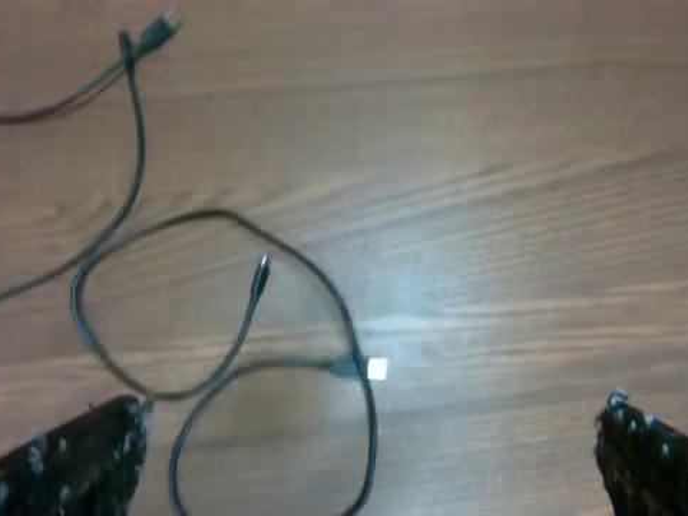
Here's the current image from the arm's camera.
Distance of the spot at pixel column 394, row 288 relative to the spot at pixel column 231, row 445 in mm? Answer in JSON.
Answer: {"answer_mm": 169}
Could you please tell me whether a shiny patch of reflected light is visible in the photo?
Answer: Yes, it is.
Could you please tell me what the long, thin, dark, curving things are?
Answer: Black cables
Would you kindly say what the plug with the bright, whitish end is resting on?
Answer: It is resting on a brown surface with a wood-grain pattern.
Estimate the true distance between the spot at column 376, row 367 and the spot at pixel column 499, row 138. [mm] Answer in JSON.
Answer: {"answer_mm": 228}
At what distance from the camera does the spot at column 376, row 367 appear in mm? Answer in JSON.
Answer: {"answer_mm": 360}
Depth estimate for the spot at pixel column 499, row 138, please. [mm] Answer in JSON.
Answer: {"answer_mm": 407}
